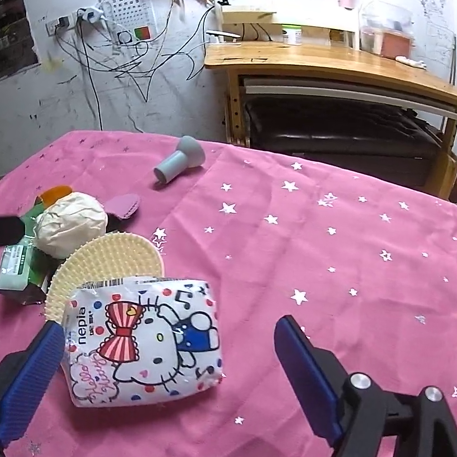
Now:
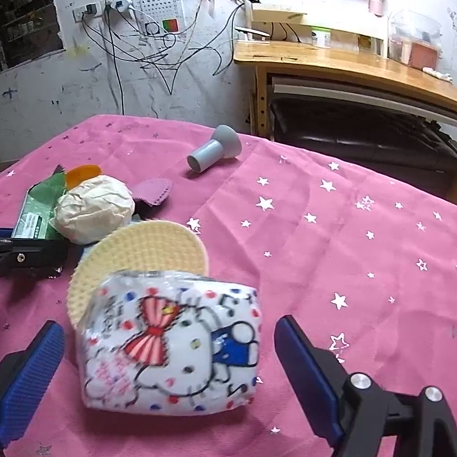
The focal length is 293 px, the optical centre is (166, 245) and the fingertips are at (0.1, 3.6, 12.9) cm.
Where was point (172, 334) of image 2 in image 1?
[138, 332]
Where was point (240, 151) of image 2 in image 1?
[204, 159]
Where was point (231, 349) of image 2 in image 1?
[192, 337]
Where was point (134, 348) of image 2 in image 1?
[108, 350]
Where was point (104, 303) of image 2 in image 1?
[76, 314]
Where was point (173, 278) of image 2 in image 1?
[132, 283]
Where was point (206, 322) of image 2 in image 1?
[167, 317]
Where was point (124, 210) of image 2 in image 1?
[99, 223]
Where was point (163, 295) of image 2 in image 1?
[125, 299]
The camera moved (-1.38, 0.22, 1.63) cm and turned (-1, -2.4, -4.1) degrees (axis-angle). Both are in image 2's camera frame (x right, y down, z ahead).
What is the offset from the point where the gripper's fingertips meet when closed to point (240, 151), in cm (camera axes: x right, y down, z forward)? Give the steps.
In image 1: (204, 159)
Lens distortion: too large to triangulate
Estimated depth ~ 25.8 cm
Right of the camera ~ 6.9 cm
Down from the camera ~ -8.7 cm
Offset = (right, down, depth) - fingertips = (6.9, -8.7, 25.8) - (0.1, 3.6, 12.9) = (6.8, -12.3, 12.9) cm
Is that point where the fingertips would close? no
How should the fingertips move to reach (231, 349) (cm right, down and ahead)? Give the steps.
In image 1: (192, 337)
Lens distortion: too large to triangulate
Estimated depth ~ 11.1 cm
Right of the camera ~ 2.6 cm
Down from the camera ~ 4.2 cm
Offset = (right, down, depth) - fingertips = (2.6, 4.2, 11.1) - (0.1, 3.6, 12.9) = (2.5, 0.6, -1.8) cm
Is that point where the fingertips would close? maybe
